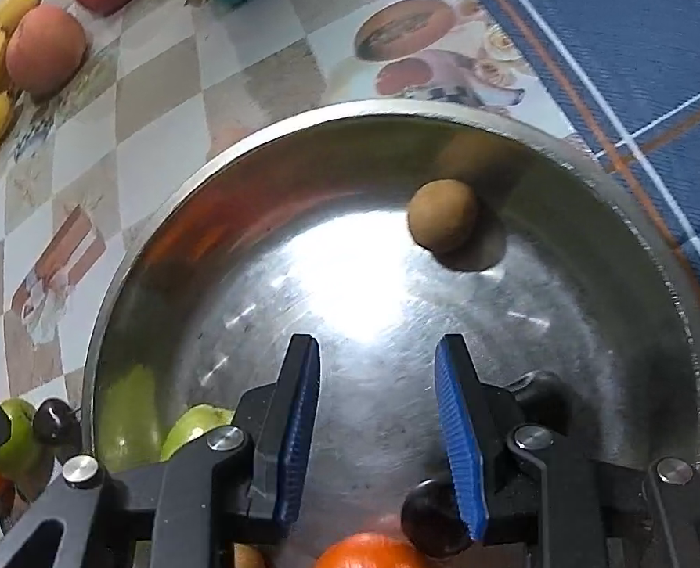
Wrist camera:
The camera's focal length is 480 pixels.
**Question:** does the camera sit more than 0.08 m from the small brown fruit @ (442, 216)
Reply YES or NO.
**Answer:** YES

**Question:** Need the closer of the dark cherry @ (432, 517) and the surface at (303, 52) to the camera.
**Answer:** the dark cherry @ (432, 517)

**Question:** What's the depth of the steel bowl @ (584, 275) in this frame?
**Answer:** 0.152 m

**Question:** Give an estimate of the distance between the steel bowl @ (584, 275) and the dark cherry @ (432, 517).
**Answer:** 0.095 m

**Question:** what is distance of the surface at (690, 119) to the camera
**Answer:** 0.155 m

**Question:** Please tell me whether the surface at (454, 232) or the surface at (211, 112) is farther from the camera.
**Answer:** the surface at (211, 112)

